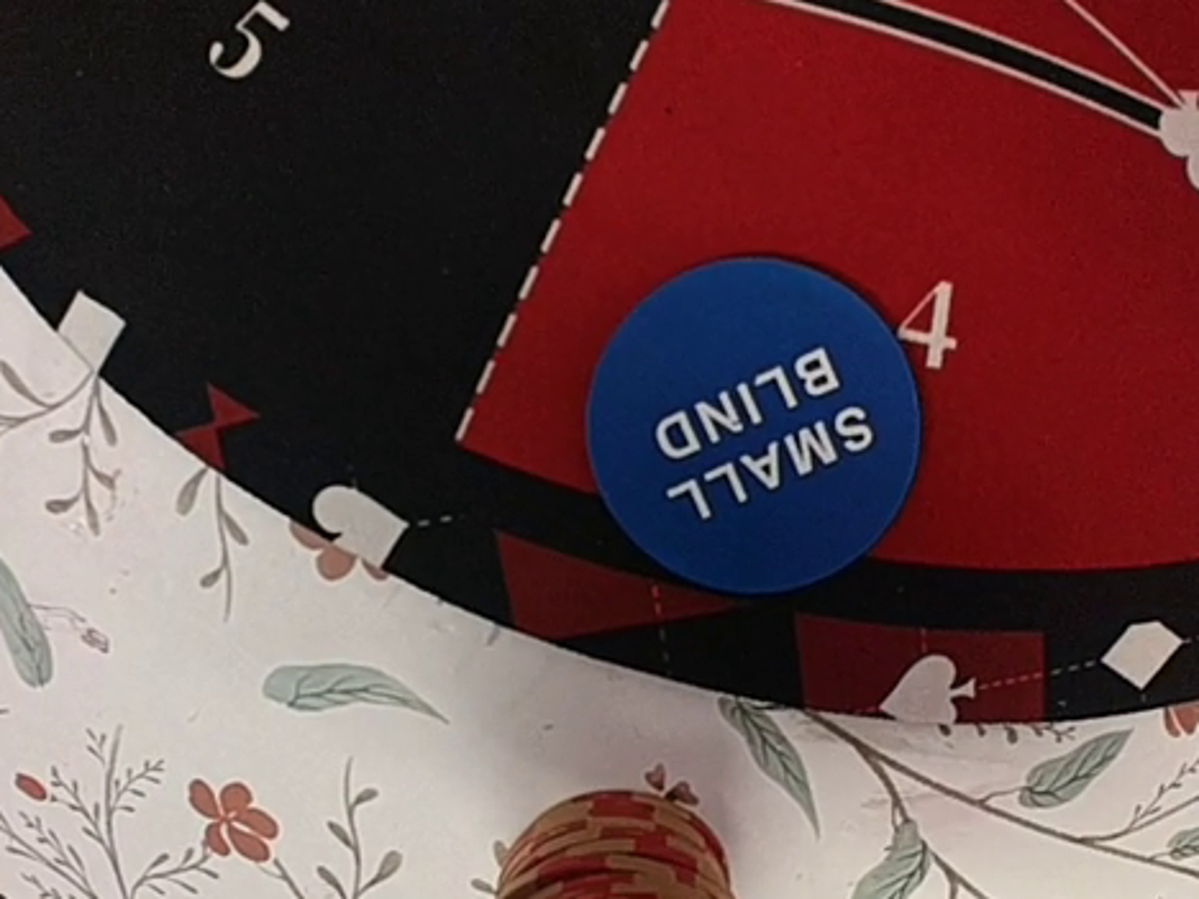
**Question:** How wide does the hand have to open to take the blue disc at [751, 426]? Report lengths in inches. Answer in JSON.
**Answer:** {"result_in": 1.9}

